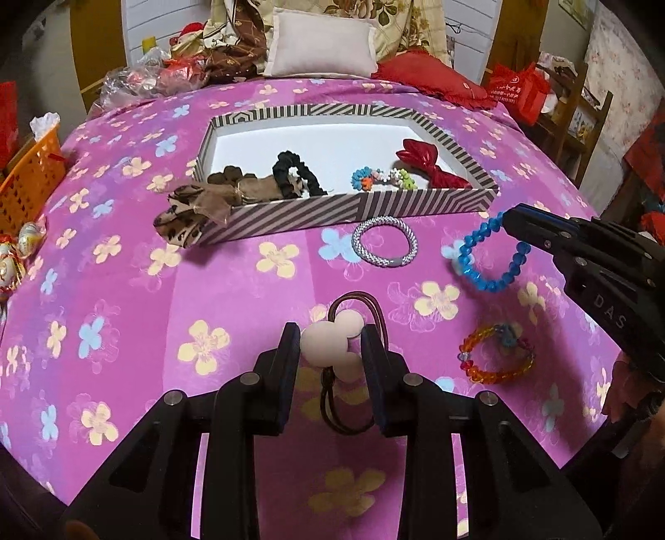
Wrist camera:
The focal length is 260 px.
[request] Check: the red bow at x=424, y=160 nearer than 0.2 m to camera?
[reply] nope
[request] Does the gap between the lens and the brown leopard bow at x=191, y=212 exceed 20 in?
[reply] nope
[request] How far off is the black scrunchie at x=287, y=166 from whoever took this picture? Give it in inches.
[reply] 8.8
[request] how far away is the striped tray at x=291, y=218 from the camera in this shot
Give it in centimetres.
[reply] 21.0
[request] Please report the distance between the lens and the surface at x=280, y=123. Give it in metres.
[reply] 0.338
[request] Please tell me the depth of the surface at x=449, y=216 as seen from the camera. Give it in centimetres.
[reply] 25.9
